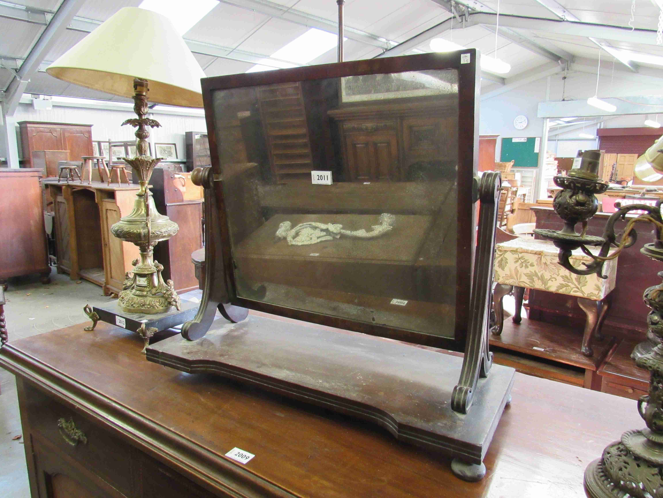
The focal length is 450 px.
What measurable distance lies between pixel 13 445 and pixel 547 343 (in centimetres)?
240

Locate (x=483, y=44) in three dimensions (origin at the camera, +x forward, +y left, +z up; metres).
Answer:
(8.37, -2.82, 3.77)

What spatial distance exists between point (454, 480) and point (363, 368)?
27cm

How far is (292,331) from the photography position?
1.08m

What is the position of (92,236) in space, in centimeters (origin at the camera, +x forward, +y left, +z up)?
(450, 238, 13)

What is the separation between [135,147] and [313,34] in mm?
6721

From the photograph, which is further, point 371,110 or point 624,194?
point 624,194

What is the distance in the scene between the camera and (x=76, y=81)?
1.18 metres

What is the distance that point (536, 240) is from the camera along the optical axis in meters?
2.37

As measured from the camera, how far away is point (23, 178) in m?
4.06

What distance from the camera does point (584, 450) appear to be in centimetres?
71

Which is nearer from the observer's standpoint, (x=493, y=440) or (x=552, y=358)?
(x=493, y=440)

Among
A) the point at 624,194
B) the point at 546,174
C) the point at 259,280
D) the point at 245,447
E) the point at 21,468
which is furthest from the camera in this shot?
the point at 546,174

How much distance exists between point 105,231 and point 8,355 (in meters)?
2.94

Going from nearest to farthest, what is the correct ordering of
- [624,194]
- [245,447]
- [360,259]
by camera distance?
1. [245,447]
2. [360,259]
3. [624,194]

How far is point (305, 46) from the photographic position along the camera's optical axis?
7.46 metres

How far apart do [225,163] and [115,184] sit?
3.58 metres

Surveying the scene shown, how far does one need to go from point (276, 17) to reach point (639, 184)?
22.5 feet

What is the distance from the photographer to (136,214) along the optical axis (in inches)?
49.8

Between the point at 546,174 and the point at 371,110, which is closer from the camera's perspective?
the point at 371,110

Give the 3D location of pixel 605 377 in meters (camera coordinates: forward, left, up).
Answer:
(1.80, -1.09, -0.51)

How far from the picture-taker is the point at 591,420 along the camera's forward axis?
790 mm

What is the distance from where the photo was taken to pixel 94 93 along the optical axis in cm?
789
